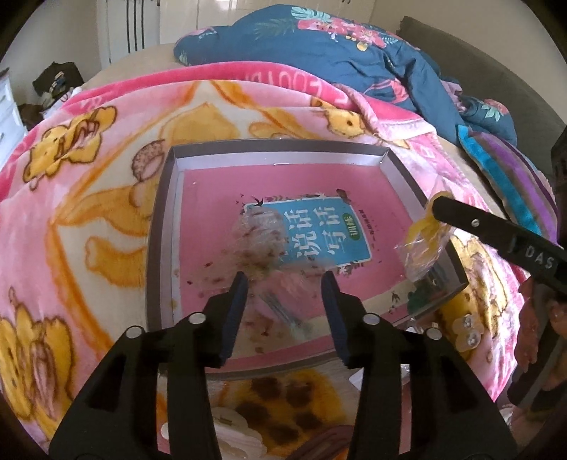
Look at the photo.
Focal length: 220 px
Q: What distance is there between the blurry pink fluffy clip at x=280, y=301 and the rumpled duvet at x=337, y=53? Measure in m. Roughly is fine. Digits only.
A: 0.49
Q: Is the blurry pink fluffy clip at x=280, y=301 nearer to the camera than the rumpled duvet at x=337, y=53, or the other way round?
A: blurry pink fluffy clip
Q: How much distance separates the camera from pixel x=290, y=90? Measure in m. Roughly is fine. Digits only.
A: 0.36
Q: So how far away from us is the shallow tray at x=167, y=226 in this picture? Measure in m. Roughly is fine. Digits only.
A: 0.18
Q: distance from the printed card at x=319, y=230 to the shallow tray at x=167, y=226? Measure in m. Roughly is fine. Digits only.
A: 0.15
